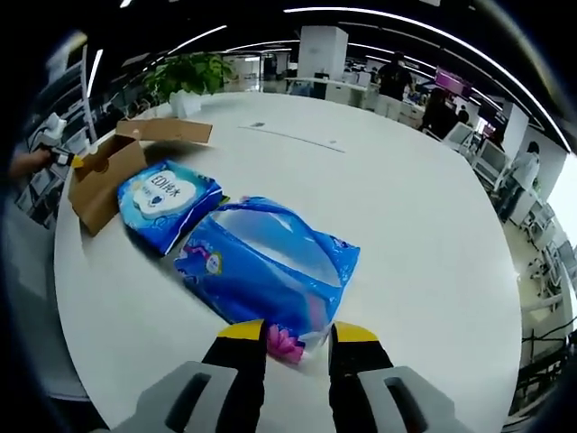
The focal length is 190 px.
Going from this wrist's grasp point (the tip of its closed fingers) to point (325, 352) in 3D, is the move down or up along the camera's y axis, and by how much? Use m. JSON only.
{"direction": "down", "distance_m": 0.037}

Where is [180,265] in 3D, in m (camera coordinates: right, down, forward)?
(-0.096, 0.027, 0.136)

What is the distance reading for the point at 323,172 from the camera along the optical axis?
29.2 centimetres

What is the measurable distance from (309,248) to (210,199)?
126 mm

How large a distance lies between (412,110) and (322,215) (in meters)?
2.92

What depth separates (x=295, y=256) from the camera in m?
0.12

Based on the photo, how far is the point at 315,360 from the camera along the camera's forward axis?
4.79 inches

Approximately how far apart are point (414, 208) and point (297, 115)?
474 millimetres

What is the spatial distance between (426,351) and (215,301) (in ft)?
0.62

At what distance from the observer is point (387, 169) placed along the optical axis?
0.33 metres

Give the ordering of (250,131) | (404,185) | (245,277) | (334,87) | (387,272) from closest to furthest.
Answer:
(245,277), (387,272), (404,185), (250,131), (334,87)

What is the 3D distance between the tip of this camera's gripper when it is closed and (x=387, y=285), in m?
0.09

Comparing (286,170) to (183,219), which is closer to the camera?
(183,219)

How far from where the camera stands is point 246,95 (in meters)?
0.88

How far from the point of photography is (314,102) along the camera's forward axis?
0.75m

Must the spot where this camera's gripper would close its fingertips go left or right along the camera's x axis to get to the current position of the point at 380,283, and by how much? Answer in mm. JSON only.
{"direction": "right", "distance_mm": 71}

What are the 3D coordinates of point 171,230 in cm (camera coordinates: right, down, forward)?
(-11.6, -0.2, 15.1)

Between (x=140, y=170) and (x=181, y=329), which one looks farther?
(x=140, y=170)

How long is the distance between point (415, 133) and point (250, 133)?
2.158 feet

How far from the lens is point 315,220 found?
21.8cm

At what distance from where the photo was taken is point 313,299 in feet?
0.34

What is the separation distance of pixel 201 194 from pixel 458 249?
0.34 m

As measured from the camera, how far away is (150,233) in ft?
0.49

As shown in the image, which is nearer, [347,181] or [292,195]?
[292,195]

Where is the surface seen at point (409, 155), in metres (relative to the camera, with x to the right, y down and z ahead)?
(0.291, -0.199, 0.400)

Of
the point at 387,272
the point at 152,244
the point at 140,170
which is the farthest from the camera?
the point at 140,170

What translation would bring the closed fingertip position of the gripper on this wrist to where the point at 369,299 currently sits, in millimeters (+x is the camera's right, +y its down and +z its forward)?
(54, 5, 29)
